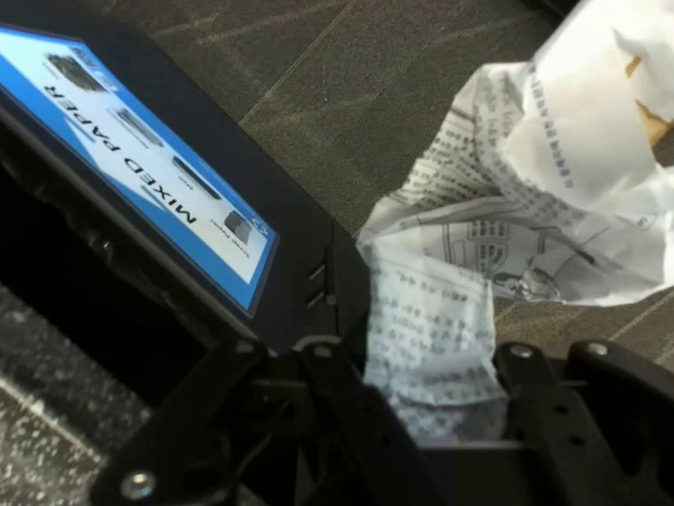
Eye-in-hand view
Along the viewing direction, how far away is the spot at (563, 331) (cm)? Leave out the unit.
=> 108.1
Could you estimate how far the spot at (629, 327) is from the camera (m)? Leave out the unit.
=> 1.081
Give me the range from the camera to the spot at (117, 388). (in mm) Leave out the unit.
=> 189
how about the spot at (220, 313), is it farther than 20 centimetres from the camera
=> yep
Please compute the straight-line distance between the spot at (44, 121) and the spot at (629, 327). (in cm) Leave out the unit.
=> 110.9
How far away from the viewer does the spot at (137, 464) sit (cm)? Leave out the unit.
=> 8.5
